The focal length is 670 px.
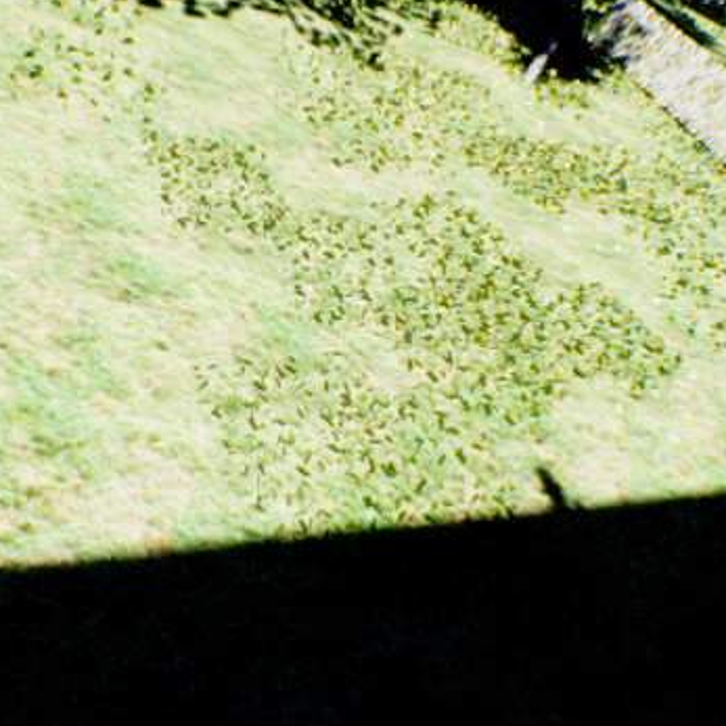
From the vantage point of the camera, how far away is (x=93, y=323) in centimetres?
438

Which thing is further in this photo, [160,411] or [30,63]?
[30,63]

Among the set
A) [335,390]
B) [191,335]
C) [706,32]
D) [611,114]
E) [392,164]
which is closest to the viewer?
[191,335]

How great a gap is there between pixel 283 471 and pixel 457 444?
5.17ft

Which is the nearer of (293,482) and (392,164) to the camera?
(293,482)

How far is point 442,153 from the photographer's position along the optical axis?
28.7 ft

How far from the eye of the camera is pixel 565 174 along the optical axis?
32.7ft

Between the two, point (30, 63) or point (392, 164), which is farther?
point (392, 164)

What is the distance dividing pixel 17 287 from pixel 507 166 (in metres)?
7.05

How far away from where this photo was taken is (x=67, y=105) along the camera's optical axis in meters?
5.56

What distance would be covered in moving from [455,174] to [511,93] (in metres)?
4.05

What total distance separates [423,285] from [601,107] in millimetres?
8874

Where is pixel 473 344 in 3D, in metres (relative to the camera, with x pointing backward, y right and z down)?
(-6.39, 0.98, -0.20)

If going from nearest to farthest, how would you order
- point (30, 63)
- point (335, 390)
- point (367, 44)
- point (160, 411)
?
point (160, 411)
point (335, 390)
point (30, 63)
point (367, 44)

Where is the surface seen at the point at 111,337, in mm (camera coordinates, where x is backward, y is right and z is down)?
(-4394, -1724, -168)

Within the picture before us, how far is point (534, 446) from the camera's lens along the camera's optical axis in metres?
5.89

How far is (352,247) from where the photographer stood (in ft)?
21.1

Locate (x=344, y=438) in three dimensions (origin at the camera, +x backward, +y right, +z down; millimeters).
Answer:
(-4904, -160, 523)

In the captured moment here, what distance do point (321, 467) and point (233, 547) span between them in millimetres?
879

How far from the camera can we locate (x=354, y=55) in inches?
386

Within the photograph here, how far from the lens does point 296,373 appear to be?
16.6 feet

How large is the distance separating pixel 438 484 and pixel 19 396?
116 inches

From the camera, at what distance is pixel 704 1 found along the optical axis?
102ft
